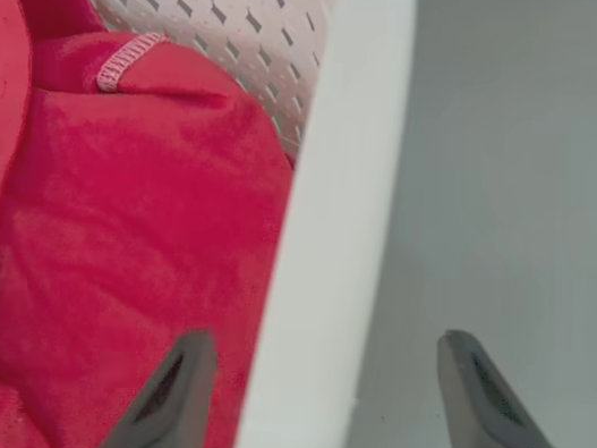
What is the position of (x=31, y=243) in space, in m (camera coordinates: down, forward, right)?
(0.007, 0.182, -0.086)

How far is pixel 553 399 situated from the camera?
20.5 cm

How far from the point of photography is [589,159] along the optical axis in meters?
0.22

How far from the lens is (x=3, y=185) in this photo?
0.586 ft

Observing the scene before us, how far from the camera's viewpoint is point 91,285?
180mm

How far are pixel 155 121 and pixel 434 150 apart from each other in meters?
0.12

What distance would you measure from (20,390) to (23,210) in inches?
2.29

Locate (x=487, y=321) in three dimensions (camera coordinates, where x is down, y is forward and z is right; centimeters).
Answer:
(3.8, 21.4, 7.4)

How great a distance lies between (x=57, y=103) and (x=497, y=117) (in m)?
0.17

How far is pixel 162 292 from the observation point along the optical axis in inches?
7.16

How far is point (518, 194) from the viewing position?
0.22 m

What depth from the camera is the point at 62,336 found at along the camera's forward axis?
0.18m

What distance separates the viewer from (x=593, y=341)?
0.682 ft

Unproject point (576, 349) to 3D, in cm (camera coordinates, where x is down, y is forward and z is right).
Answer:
(4.9, 20.8, 10.7)

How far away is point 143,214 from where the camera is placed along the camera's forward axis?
0.599 ft

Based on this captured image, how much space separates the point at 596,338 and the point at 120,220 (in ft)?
0.59

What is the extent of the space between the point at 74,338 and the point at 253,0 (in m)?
0.12

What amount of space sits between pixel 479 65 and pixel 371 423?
0.509ft
